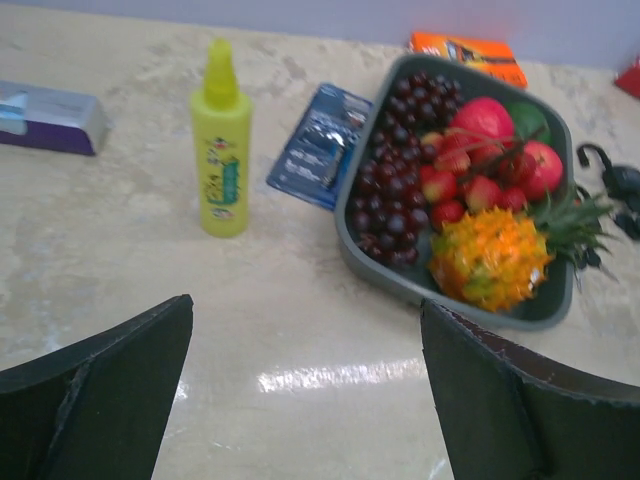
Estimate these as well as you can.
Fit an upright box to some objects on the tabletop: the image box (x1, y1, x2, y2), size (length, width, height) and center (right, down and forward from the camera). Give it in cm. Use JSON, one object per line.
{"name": "yellow glue bottle", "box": [190, 39, 253, 237], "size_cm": [4.2, 2.7, 20.5], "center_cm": [-8.0, -5.8, 32.2]}

